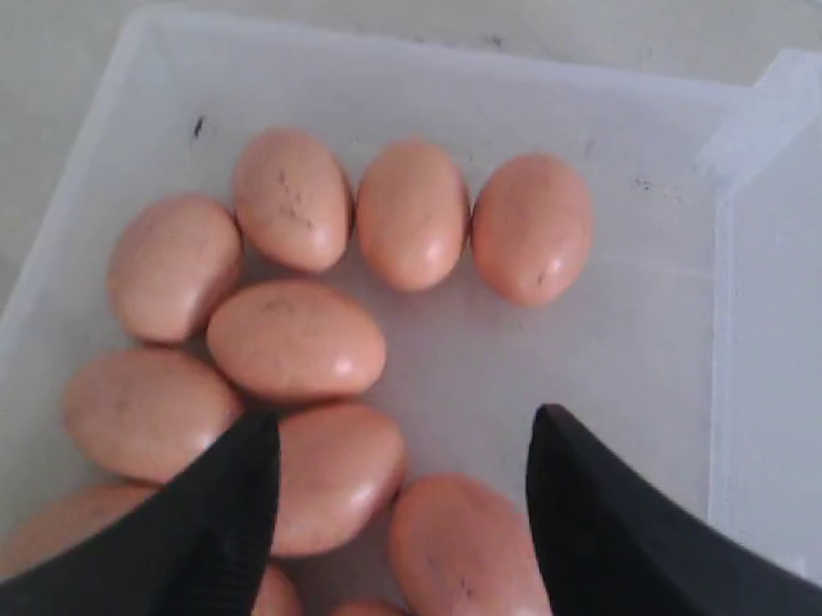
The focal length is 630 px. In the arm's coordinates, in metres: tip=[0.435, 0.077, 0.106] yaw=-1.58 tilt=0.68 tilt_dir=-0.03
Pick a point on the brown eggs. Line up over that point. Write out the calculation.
Brown eggs: pixel (296, 342)
Where the gripper would land: (396, 465)
Offset right in the image ≈ -0.032 m
Offset up in the image ≈ 0.036 m
Image right, in the arm's axes = (cos(yaw), sin(yaw)) = (cos(-1.58), sin(-1.58)) = (-0.009, -1.000)
Image up, in the arm's axes = (-sin(yaw), cos(yaw)) = (1.000, -0.009)
Move = offset right × image right + offset up × image up = -0.032 × (-0.009, -1.000) + 0.036 × (1.000, -0.009) = (0.036, 0.032) m
Goal = tip + move = (0.435, 0.077) + (0.036, 0.032) = (0.471, 0.109) m
Length of the move = √(0.036² + 0.032²) = 0.048 m
Lined up to begin with (within 0.02 m)? 0.048 ≥ 0.02, so no
